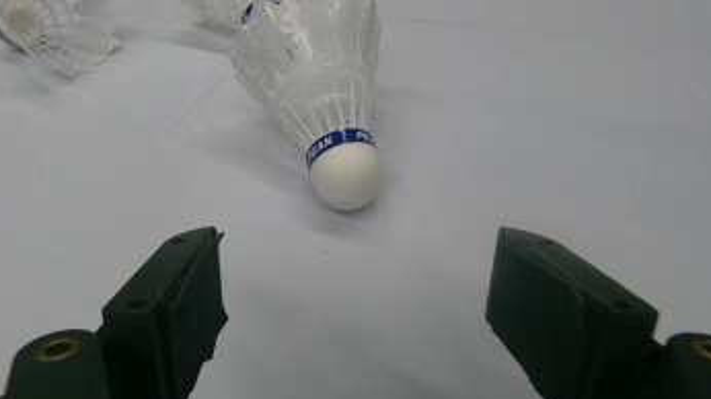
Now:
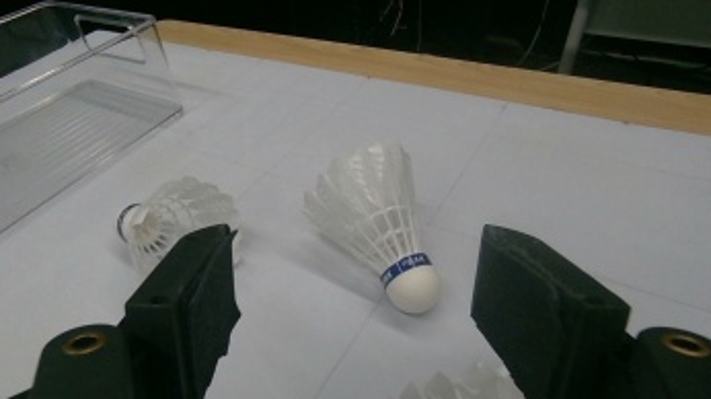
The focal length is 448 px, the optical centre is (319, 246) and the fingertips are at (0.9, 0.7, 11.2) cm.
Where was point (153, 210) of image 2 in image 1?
[27, 6]
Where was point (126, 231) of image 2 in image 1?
[3, 26]
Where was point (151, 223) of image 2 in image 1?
[28, 22]
